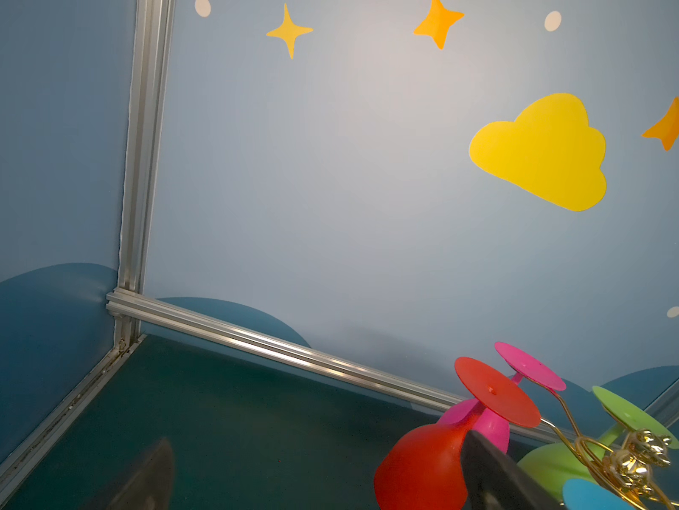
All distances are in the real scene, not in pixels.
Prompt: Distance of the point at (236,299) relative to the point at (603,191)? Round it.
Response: Roughly 66cm.

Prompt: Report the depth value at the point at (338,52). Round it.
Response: Roughly 43cm.

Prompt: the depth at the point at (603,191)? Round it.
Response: Roughly 53cm.

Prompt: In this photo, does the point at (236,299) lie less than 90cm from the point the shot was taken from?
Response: Yes.

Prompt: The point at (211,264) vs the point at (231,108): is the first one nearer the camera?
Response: No.

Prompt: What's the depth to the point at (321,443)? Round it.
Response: Roughly 47cm.

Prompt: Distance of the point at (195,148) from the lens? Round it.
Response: Roughly 45cm.

